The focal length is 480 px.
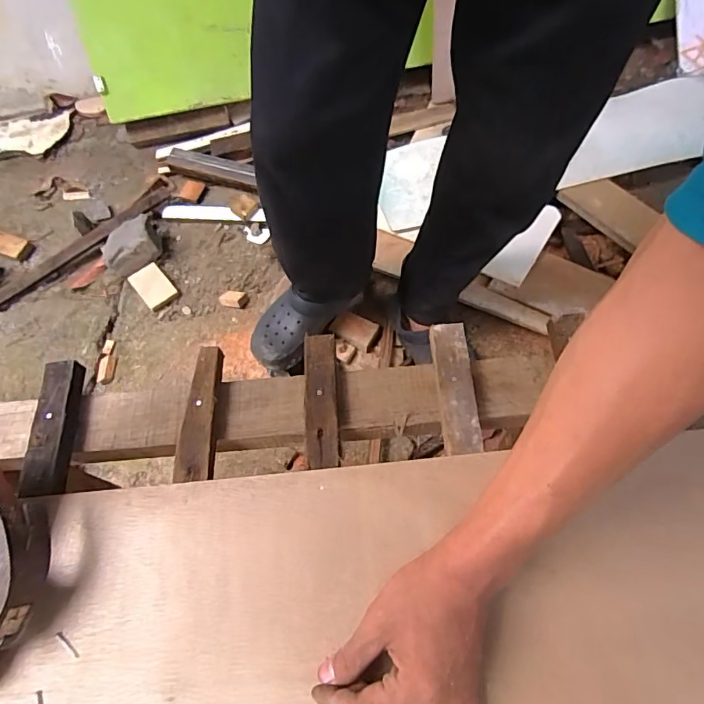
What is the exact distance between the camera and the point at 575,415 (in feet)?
0.853

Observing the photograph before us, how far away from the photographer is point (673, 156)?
1198 millimetres

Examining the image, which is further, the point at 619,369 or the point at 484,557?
the point at 484,557

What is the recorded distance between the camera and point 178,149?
4.443 ft

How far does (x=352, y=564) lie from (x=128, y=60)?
1522 mm

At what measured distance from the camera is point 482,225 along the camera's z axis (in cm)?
71.1

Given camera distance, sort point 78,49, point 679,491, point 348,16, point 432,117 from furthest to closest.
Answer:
point 78,49 → point 432,117 → point 348,16 → point 679,491

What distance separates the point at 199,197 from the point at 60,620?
3.802 feet

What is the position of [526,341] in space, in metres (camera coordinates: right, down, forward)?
(0.384, -0.022, 1.058)

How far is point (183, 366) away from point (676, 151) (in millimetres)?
1313

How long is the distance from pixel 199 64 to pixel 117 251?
62.4 cm

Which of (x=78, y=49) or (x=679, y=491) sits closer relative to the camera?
(x=679, y=491)

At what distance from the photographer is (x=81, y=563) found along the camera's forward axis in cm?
40.2

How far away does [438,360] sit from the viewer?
45.7 cm

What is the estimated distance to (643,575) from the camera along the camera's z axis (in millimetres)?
364

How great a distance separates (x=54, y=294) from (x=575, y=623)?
1.323m

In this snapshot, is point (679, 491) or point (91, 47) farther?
point (91, 47)

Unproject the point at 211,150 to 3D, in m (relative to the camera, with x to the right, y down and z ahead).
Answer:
(-0.395, -0.565, 1.349)

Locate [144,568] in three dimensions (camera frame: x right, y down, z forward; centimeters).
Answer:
(-17.0, 17.8, 39.4)

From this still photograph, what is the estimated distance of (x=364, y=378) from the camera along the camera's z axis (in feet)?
1.593

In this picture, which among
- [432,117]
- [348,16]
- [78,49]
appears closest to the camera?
[348,16]

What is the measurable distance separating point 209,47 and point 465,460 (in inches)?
57.11

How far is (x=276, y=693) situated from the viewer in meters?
0.349
